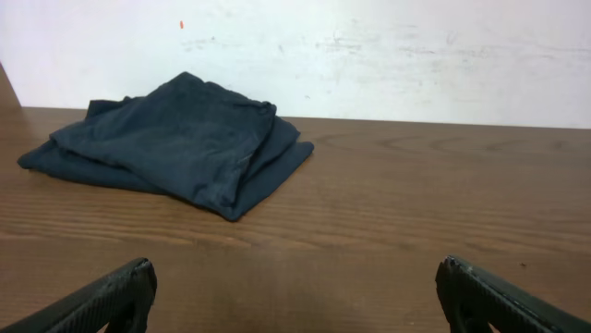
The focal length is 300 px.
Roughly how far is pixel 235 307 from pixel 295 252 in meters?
0.082

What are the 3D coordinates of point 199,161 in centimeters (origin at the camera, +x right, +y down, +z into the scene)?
(-11.4, -0.7, 34.9)

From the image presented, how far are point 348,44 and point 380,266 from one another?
0.389m

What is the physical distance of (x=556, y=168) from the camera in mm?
479

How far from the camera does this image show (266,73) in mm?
554

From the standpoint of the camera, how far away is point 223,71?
21.72 inches

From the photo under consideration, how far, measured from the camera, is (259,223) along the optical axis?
0.346m

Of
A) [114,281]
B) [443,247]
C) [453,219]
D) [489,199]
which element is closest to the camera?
[114,281]

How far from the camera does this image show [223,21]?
0.506 meters

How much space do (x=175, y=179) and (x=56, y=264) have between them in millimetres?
134

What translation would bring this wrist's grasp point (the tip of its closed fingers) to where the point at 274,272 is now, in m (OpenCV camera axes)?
(-0.021, 0.068, 0.194)

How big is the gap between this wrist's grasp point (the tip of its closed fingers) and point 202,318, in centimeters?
19.4

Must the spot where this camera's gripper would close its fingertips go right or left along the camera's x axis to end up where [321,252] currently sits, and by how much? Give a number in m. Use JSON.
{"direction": "right", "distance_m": 0.026}

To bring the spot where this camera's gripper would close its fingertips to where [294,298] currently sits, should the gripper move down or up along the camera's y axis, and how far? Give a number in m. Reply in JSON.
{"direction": "down", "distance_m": 0.083}

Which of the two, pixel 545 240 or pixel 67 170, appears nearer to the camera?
pixel 545 240

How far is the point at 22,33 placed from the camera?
0.514 m

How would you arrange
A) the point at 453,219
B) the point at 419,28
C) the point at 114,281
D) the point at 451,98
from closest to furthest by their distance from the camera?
the point at 114,281 < the point at 453,219 < the point at 419,28 < the point at 451,98

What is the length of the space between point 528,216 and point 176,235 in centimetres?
42.8

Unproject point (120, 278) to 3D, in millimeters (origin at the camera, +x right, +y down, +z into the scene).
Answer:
(-46, 29, 77)

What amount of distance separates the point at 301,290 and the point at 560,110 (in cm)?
65.7

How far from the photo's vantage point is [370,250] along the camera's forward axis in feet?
1.047

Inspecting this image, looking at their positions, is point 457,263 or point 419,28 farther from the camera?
point 419,28

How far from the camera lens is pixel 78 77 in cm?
55.6

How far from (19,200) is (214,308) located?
29.8 cm

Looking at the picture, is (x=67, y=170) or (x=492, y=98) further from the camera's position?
(x=492, y=98)

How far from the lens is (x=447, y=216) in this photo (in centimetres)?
37.0

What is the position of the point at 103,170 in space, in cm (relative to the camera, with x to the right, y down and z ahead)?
(-24.5, 0.4, 37.5)
